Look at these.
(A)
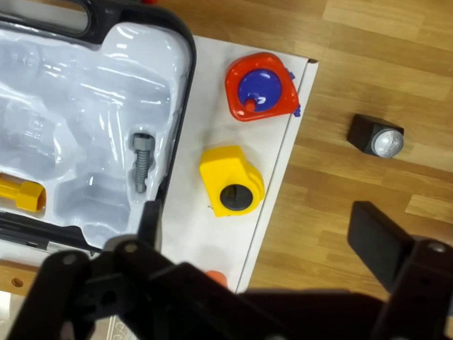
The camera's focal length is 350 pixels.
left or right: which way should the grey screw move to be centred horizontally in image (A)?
right
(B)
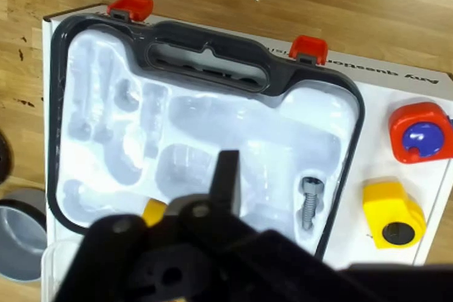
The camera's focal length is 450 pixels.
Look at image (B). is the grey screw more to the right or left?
right
